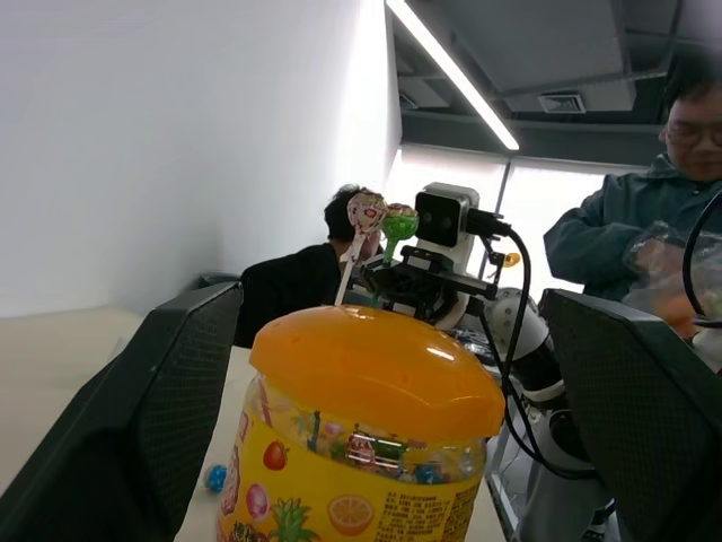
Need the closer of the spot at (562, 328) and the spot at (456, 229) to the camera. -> spot at (562, 328)
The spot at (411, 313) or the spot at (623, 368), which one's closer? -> spot at (623, 368)
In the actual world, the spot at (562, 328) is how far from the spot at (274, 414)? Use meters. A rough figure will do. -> 0.15
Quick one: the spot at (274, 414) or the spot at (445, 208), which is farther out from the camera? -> spot at (445, 208)
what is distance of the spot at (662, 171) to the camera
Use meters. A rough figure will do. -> 0.93
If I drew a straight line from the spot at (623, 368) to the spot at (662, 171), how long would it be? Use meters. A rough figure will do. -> 1.07
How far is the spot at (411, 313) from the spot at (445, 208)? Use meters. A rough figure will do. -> 0.09
